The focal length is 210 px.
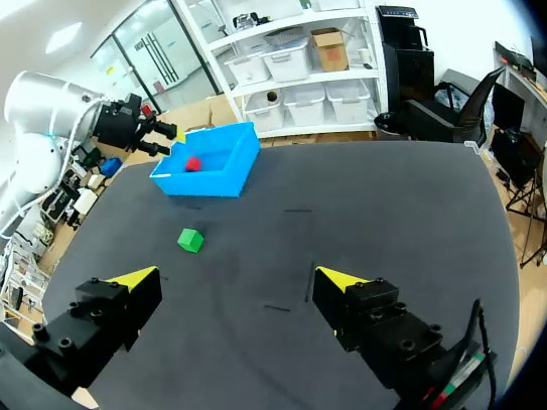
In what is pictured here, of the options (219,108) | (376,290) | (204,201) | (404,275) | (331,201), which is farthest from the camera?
(219,108)

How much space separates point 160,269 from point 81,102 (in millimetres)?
335

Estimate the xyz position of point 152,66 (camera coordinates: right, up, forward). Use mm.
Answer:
(-2145, 2560, 2843)

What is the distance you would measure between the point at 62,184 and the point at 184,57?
283.3 centimetres

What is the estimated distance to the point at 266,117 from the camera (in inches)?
60.53

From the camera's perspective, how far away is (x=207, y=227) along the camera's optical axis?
1.264ft

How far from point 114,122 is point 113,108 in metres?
0.028

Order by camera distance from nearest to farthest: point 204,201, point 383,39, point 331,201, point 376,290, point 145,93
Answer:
point 376,290, point 331,201, point 204,201, point 383,39, point 145,93

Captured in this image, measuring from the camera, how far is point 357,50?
1196 mm

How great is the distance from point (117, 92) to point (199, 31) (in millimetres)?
3822

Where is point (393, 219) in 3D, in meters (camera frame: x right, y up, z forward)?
(0.182, -0.023, 0.286)

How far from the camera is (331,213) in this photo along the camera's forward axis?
1.078 ft

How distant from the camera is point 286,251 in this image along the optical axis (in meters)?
0.309

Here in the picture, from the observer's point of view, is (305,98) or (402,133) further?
(305,98)

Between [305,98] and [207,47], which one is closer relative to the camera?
[207,47]

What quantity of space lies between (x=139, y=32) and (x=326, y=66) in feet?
11.805

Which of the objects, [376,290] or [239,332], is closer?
[376,290]

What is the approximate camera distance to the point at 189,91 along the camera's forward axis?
3.258 metres

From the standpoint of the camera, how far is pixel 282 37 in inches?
44.26

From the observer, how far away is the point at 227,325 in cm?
25.5

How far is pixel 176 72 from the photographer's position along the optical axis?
116.46 inches

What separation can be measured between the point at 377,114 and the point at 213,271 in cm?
151.9

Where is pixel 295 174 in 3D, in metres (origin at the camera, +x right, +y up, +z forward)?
(0.043, 0.058, 0.408)
